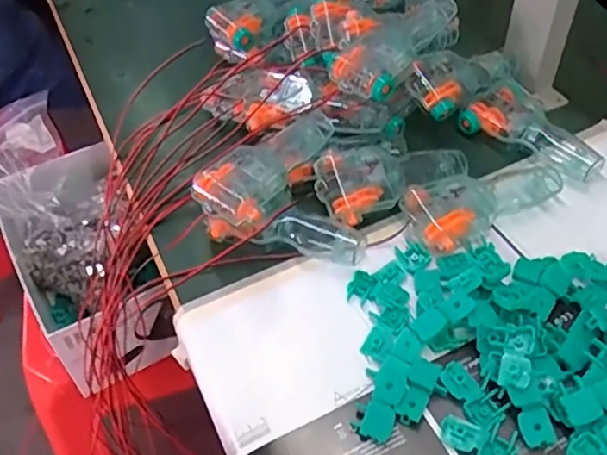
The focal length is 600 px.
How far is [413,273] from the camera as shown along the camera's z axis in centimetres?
43.5

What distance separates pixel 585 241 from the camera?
0.45 meters

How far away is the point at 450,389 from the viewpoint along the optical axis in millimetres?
369

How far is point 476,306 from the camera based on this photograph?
390mm

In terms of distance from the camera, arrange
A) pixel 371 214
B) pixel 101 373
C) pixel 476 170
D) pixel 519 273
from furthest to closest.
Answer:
pixel 101 373
pixel 476 170
pixel 371 214
pixel 519 273

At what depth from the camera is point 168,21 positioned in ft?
2.46

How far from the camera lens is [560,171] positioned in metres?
0.47

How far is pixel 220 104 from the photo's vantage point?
548 millimetres

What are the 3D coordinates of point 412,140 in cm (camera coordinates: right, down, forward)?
(9.6, -7.7, 52.3)

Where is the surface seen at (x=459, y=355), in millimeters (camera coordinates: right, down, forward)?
(103, 84, 392)

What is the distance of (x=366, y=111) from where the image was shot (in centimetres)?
49.6

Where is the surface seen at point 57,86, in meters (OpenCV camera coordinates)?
(-0.387, -0.222, 0.939)

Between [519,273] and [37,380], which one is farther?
[37,380]

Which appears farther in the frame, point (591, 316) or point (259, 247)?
point (259, 247)

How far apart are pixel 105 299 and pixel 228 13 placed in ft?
1.00

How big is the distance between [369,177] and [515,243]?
121 millimetres

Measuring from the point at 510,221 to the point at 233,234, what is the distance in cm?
21.6

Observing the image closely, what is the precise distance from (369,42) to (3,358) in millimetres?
1023

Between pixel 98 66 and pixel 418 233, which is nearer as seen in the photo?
pixel 418 233

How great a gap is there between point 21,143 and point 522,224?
19.87 inches

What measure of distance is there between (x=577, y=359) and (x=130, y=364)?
45.3cm

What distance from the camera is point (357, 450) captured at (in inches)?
13.94

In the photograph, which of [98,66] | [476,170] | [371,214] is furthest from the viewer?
[98,66]
